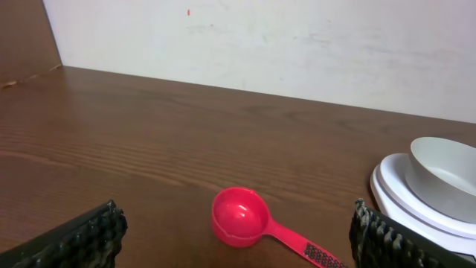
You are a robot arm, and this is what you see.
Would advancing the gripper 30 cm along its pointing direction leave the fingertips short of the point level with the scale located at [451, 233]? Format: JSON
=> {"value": false}
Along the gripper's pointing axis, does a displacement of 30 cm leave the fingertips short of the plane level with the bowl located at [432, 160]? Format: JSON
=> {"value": false}
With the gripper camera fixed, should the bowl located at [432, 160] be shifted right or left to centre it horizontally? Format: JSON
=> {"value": "left"}
